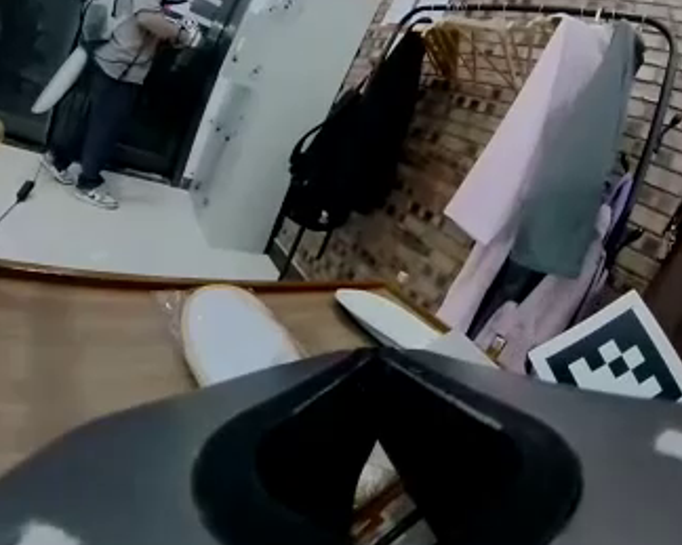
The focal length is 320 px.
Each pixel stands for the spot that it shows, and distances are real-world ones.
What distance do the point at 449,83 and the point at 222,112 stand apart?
1.65 meters

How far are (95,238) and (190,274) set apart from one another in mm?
530

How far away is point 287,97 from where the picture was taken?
1.59m

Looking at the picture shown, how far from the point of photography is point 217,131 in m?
2.04

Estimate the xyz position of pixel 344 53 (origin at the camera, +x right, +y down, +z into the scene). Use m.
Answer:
(-0.001, -1.266, 1.566)

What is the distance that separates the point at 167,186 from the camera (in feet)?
7.68

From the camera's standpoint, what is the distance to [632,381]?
11.7cm

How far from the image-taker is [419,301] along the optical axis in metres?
1.23

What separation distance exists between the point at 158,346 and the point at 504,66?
4.105 ft

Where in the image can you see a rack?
(670,68)

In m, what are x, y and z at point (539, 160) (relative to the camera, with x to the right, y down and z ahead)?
(0.346, -0.182, 0.465)

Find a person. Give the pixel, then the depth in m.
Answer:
[137,24], 1.135 m

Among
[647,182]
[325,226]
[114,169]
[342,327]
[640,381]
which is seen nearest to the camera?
[640,381]

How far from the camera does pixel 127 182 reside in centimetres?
209.1

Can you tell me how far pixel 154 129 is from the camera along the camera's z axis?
217.4 cm

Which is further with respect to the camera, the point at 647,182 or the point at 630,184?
the point at 647,182

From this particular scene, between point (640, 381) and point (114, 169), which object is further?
point (114, 169)

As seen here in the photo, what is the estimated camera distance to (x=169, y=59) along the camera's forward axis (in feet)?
6.34

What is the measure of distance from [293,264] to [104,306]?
1.63 meters
